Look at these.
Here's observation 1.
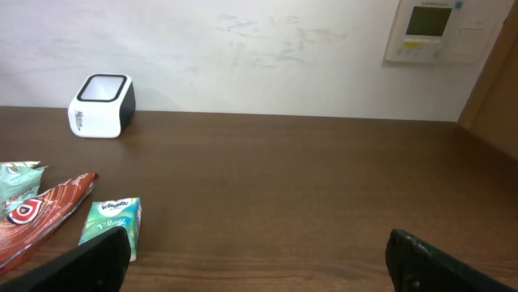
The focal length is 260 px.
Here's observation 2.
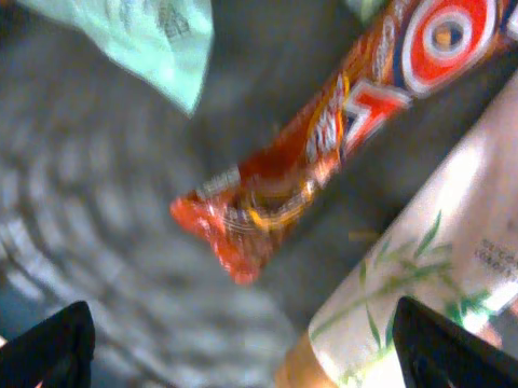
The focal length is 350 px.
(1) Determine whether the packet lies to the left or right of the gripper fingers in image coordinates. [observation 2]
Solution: Right.
